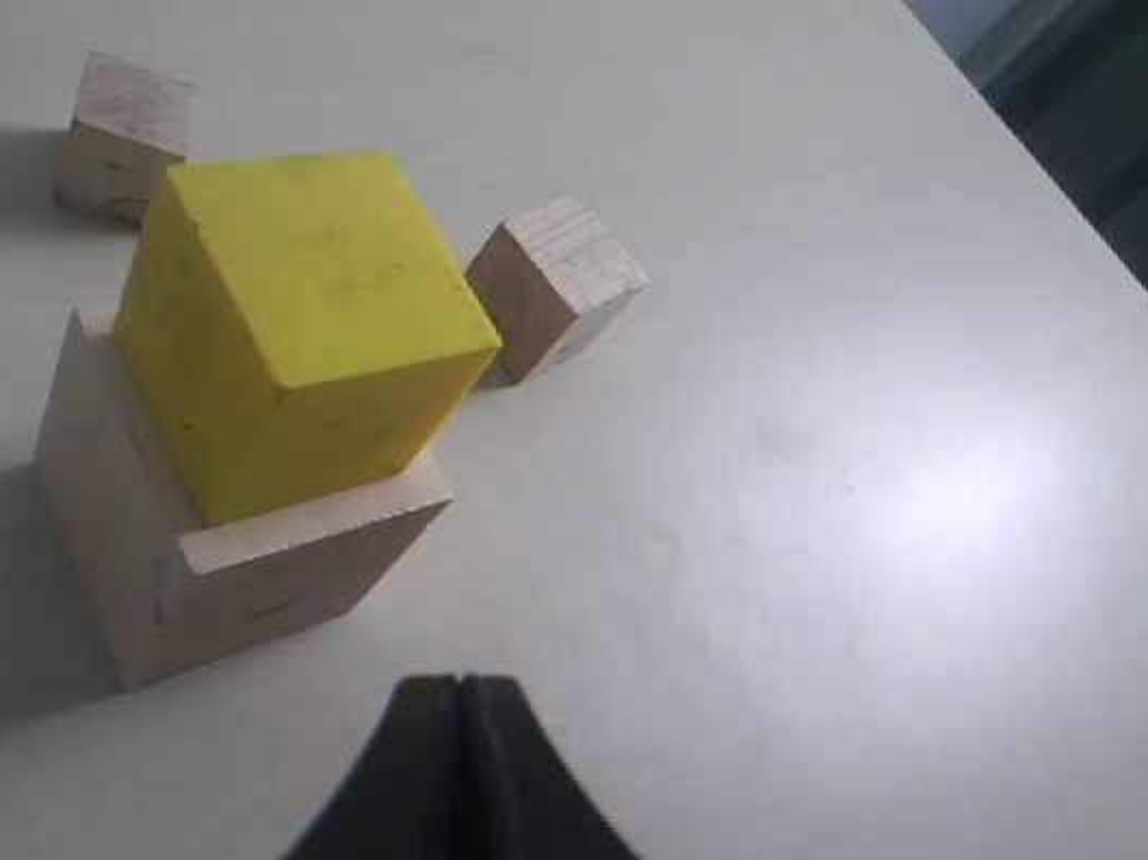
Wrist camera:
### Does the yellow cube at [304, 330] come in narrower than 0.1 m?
yep

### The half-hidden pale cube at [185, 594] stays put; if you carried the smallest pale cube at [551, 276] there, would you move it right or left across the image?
left

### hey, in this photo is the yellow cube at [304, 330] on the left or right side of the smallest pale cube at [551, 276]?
left

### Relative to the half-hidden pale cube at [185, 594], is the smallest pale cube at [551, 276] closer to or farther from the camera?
farther

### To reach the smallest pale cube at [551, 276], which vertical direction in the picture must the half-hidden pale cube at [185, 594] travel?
up

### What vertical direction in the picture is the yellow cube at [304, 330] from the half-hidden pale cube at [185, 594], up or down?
up

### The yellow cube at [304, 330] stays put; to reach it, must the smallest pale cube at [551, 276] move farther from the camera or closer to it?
closer

